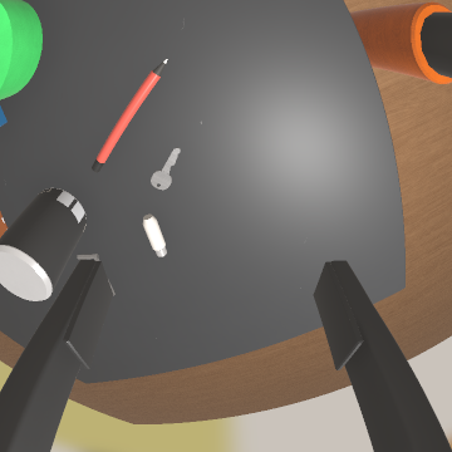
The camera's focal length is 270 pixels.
Q: Should the end effector go left or right so it's aligned with the can at (38, 245)?
A: Left.
Q: does the pen fall within 140 mm of gripper tips
A: No.
Q: If the hand keeps moving straight where it points, how far until the fingertips are level with the hex key at (93, 256)? (Unit: millimetres)
A: 173 mm.
Q: Determine the axial distance between the fingertips and the plug. (Unit: millimetres)
A: 163 mm.
Q: How far are the fingers' ends from the roll of tape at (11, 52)? (Unit: millimetres)
A: 232 mm.
Q: whats the distance gripper tips -> the key at (165, 172)
(Unit: millimetres)
A: 184 mm.
